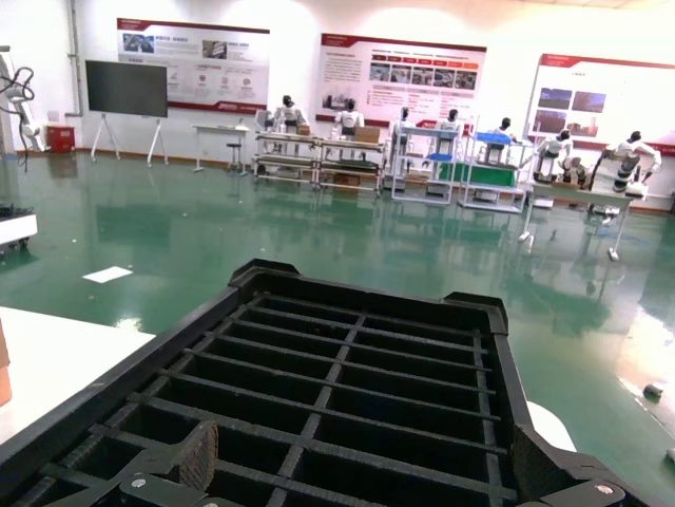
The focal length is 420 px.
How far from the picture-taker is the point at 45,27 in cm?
616.4

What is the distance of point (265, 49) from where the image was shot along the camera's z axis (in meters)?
6.293

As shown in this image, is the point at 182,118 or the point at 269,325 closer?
the point at 269,325

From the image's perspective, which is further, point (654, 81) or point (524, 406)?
point (654, 81)

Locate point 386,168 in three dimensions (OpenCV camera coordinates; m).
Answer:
(0.695, -1.302, 6.146)

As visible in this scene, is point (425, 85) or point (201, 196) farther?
point (425, 85)

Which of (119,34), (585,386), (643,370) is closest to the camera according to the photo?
(585,386)

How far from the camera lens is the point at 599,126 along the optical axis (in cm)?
595.9

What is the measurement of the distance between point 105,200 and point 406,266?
333.3 centimetres

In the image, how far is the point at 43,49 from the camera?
20.243 feet

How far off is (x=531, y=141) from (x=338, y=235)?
3.898 meters

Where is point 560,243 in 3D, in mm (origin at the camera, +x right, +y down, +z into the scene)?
(2450, -142, 4557)

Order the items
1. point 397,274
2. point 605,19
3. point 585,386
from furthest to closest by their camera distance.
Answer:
point 605,19 → point 397,274 → point 585,386

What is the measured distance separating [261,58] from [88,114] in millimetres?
3062

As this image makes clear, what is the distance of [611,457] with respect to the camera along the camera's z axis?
155.6 cm

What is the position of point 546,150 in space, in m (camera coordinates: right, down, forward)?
(2.765, -1.410, 5.481)

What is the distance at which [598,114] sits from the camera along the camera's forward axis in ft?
19.459

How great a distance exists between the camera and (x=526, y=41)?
5871 millimetres

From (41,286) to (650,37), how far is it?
759.1cm

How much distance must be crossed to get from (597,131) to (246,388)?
23.170 ft

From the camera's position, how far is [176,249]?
126.17 inches

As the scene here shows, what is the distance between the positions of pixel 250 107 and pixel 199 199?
2.374 metres

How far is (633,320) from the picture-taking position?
2.830 m
